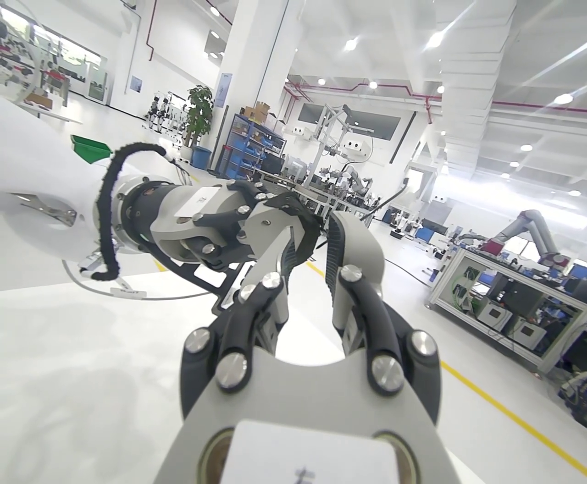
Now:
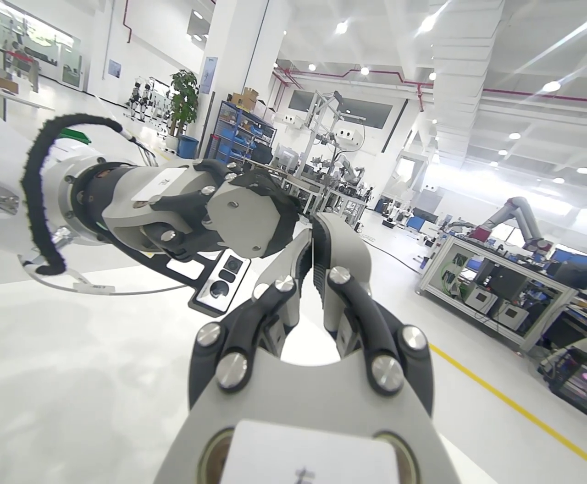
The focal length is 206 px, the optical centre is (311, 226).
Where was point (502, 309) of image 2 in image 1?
[518, 326]
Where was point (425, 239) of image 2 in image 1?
[435, 251]
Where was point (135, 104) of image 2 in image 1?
[153, 116]
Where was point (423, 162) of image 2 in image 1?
[432, 173]
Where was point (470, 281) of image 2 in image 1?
[483, 296]
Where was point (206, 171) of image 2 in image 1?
[238, 191]
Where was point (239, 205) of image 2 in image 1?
[271, 223]
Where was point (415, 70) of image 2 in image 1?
[423, 84]
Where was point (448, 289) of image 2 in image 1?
[459, 304]
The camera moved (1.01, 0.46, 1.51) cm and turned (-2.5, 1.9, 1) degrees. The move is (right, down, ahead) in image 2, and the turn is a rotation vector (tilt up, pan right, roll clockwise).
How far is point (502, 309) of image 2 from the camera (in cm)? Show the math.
Same point in image 1: (518, 326)
Lens distortion: small
Without the rotation = (518, 326) rotated by (2.5, -1.9, -1) degrees = (503, 309)
Parallax in x = 503 - 502 = 1 px, too small to triangulate
Depth ≈ 251.5 cm
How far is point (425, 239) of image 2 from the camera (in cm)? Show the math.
Same point in image 1: (435, 251)
Lens distortion: small
Without the rotation = (435, 251) rotated by (2.5, -1.9, -1) degrees = (426, 239)
Parallax in x = 426 - 425 = 1 px, too small to triangulate
Depth ≈ 601.2 cm
